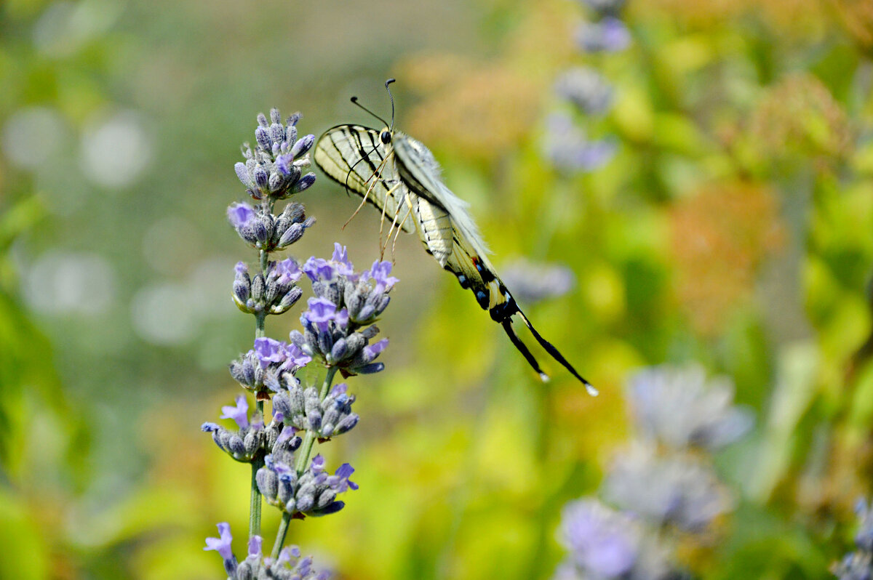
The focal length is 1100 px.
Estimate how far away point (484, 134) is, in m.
0.230
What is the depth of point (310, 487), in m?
0.124
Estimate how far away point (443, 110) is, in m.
0.231
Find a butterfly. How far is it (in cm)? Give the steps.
Position in the image: (425, 214)
Edges: (344, 126), (590, 392)
Apparent span = √((590 − 344)² + (392 − 126)²) = 362 px
Actual span ≈ 5.2 cm
Distance = focal length × actual span / apparent span = 1100 × 5.2 / 362 = 15.8 cm
